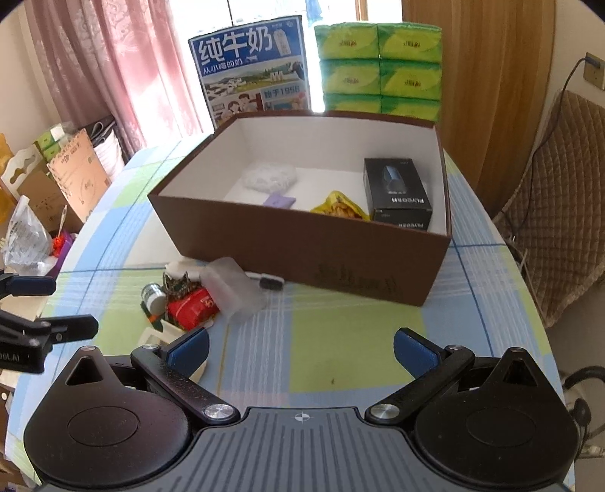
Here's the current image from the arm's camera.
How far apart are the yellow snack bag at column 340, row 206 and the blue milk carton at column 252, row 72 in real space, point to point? 14.0 in
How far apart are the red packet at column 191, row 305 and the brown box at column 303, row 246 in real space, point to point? 5.9 in
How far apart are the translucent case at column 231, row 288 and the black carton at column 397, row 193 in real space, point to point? 9.7 in
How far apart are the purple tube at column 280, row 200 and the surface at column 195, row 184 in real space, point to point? 5.4 in
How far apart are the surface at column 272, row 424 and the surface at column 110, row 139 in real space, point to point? 68.5 in
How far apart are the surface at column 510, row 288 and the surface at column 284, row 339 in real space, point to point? 11.7 in
